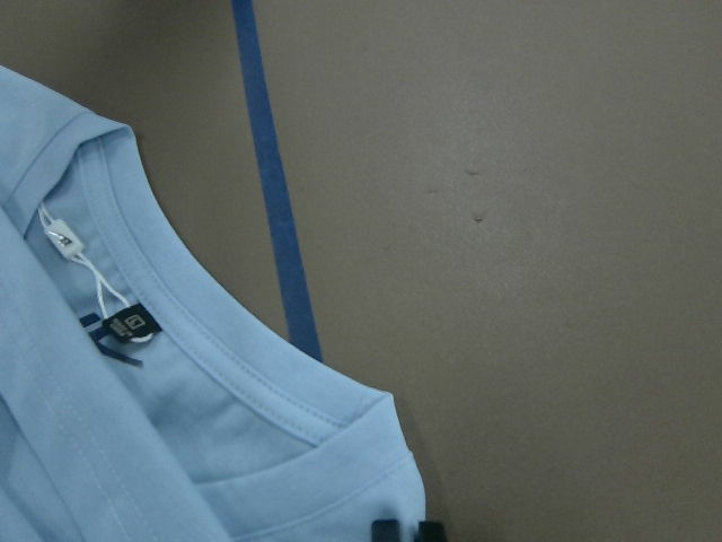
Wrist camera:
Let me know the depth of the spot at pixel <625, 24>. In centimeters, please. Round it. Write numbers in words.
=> twenty-four centimetres
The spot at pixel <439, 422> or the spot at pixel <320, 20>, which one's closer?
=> the spot at pixel <439, 422>
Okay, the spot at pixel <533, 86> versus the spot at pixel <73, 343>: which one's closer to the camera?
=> the spot at pixel <73, 343>
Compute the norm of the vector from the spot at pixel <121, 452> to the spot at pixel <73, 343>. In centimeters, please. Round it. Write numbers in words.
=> four centimetres
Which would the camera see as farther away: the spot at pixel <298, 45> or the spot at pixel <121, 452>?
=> the spot at pixel <298, 45>
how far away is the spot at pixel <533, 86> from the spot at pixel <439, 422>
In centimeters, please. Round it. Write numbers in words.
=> fifteen centimetres
